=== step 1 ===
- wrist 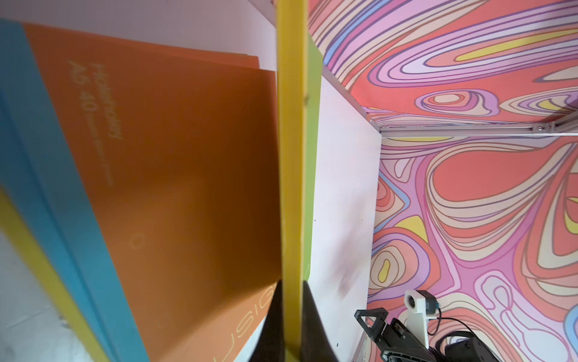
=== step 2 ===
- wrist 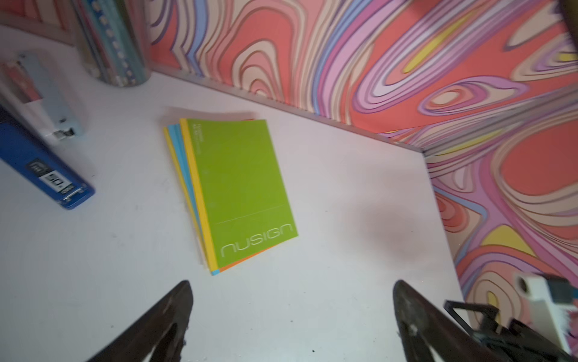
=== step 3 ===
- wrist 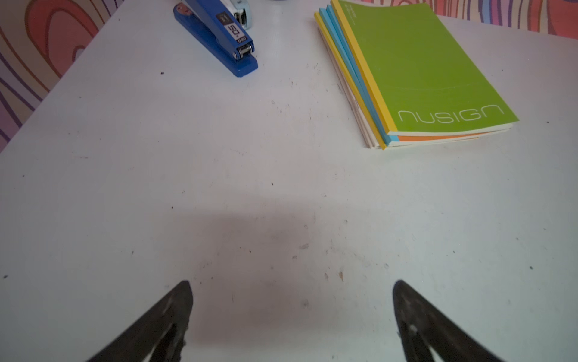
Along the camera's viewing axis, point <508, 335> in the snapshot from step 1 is 61.9 cm out.
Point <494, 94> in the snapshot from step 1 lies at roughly 44.7 cm from the camera.
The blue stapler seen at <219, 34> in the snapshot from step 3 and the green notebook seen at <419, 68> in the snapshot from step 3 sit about 23.0 cm from each other.
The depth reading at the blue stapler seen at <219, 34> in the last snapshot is 22.3 cm.
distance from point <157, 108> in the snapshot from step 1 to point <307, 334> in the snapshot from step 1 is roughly 11.4 cm
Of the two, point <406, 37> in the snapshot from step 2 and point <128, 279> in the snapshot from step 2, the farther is point <406, 37> in the snapshot from step 2.
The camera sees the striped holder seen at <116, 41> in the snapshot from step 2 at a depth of 25.5 cm.
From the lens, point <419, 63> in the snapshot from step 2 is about 43.3 cm away.
